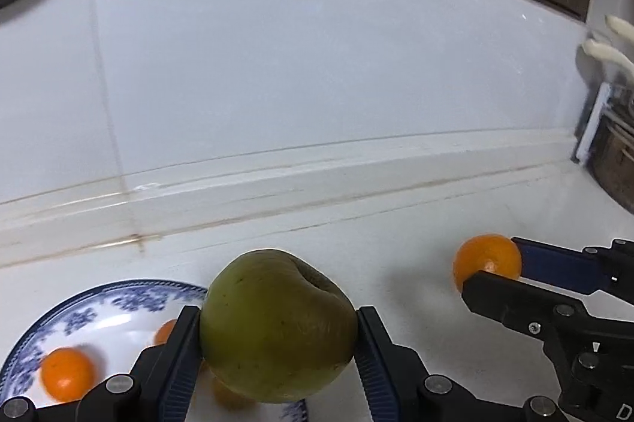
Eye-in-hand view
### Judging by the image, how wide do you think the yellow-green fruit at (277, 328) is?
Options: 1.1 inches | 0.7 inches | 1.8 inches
1.8 inches

